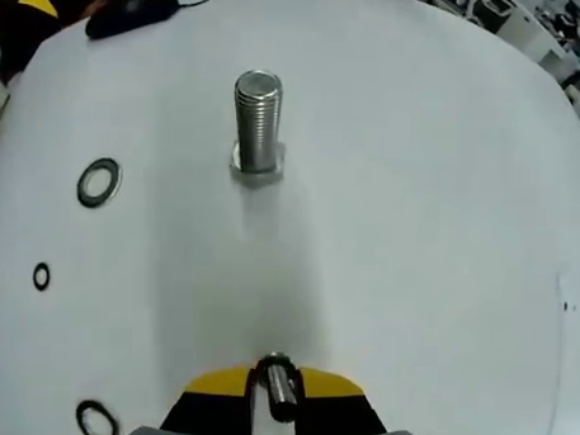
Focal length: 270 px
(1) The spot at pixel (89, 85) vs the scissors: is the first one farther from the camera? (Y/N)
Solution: No scissors in this image
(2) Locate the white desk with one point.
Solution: (420, 260)
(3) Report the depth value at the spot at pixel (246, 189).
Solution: 15.0 cm
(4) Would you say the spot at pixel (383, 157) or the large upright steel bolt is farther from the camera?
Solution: The spot at pixel (383, 157)
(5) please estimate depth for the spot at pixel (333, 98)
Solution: 18.2 cm
